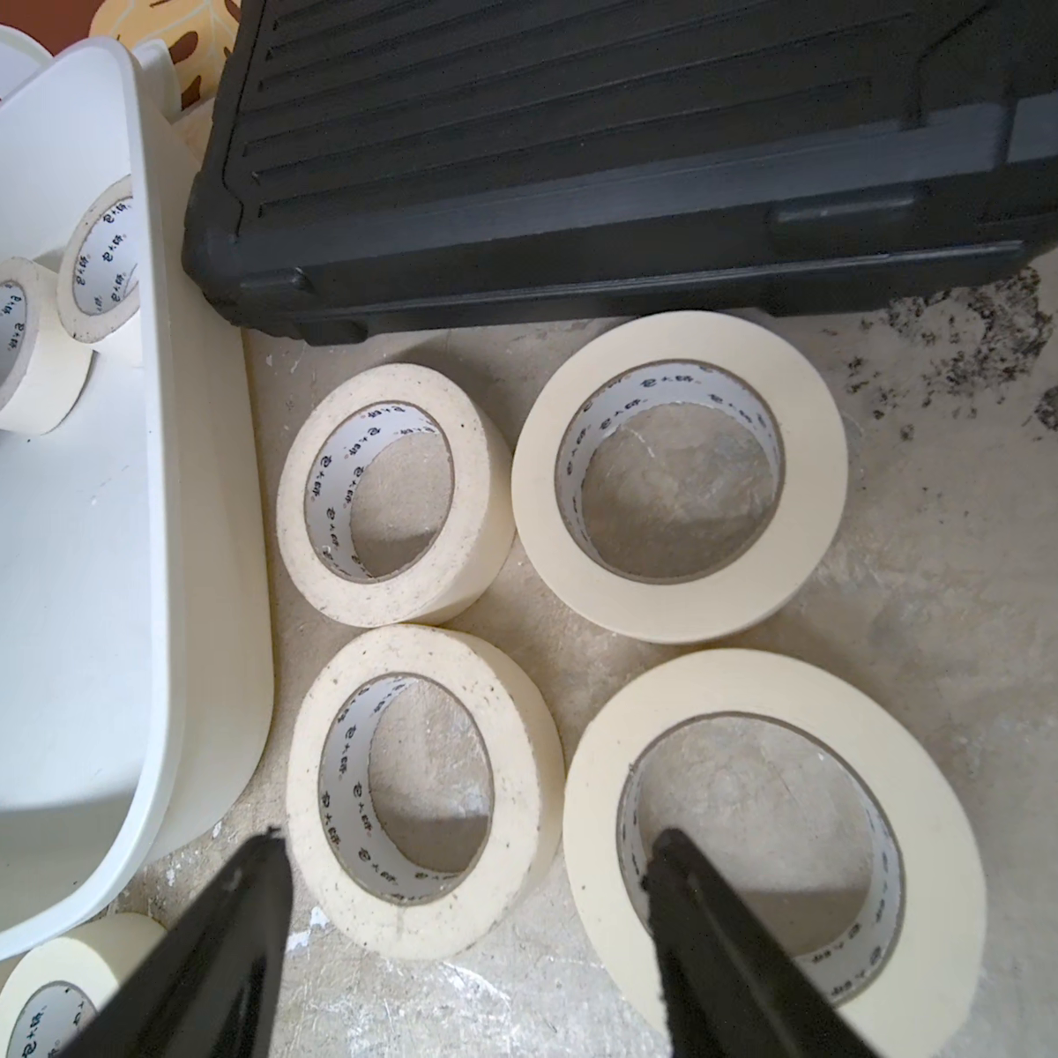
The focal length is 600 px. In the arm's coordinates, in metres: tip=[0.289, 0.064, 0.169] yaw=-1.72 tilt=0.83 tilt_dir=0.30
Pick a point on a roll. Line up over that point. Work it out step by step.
Roll: pixel (413, 912)
Going straight down, the gripper lands at: (617, 780)
Error right in the picture: about -0.079 m
Error up in the picture: about -0.048 m
Picture right, in the arm's axes = (cos(yaw), sin(yaw)) = (cos(-1.72), sin(-1.72)) = (-0.149, -0.989)
Picture up, in the arm's axes = (-sin(yaw), cos(yaw)) = (0.989, -0.149)
Move = error right * picture right + error up * picture up = -0.079 * (-0.149, -0.989) + (-0.048) * (0.989, -0.149) = (-0.036, 0.085) m
New position = tip + move = (0.289, 0.064) + (-0.036, 0.085) = (0.253, 0.149) m
Distance to move = sqrt((-0.036)^2 + 0.085^2) = 0.092 m
Lined up before moving (within 0.02 m)? 0.092 >= 0.02, so no
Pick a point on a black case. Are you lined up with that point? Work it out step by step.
Black case: pixel (466, 163)
Going straight down, the gripper lands at: (617, 780)
Error right in the picture: about -0.036 m
Error up in the picture: about 0.214 m
Picture right, in the arm's axes = (cos(yaw), sin(yaw)) = (cos(-1.72), sin(-1.72)) = (-0.149, -0.989)
Picture up, in the arm's axes = (-sin(yaw), cos(yaw)) = (0.989, -0.149)
Move = error right * picture right + error up * picture up = -0.036 * (-0.149, -0.989) + 0.214 * (0.989, -0.149) = (0.217, 0.004) m
New position = tip + move = (0.289, 0.064) + (0.217, 0.004) = (0.506, 0.068) m
Distance to move = sqrt(0.217^2 + 0.004^2) = 0.217 m
Lined up (within 0.02 m)? 0.217 >= 0.02, so no
